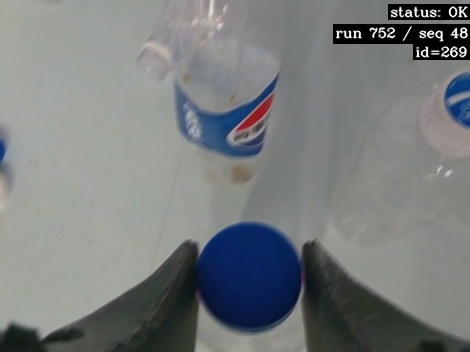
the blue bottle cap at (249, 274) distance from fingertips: 22 mm
